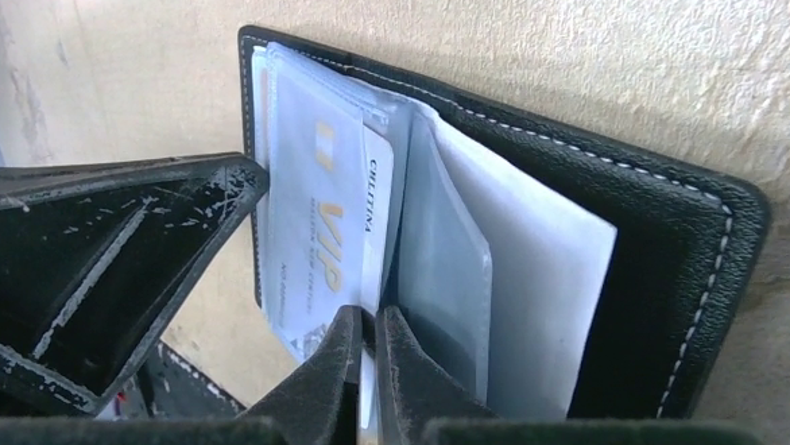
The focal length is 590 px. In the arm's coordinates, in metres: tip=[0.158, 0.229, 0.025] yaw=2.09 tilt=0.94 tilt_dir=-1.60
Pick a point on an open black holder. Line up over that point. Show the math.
Open black holder: at (682, 247)
Going straight down, the gripper lands at: (423, 291)
Gap right in the picture ≈ 0.067 m
Gap up in the picture ≈ 0.040 m
Picture right, in the arm's axes = (cos(yaw), sin(yaw)) = (cos(2.09), sin(2.09)) = (-0.496, 0.868)
Picture up, in the arm's axes = (-sin(yaw), cos(yaw)) = (-0.868, -0.496)
Move = gap right × picture right + gap up × picture up = 0.067 × (-0.496, 0.868) + 0.040 × (-0.868, -0.496) = (-0.068, 0.038) m
Goal = tip + move = (0.158, 0.229) + (-0.068, 0.038) = (0.090, 0.267) m
Length of the move = √((-0.068)² + 0.038²) = 0.078 m
Lined up before moving (within 0.02 m)? 0.078 ≥ 0.02, so no
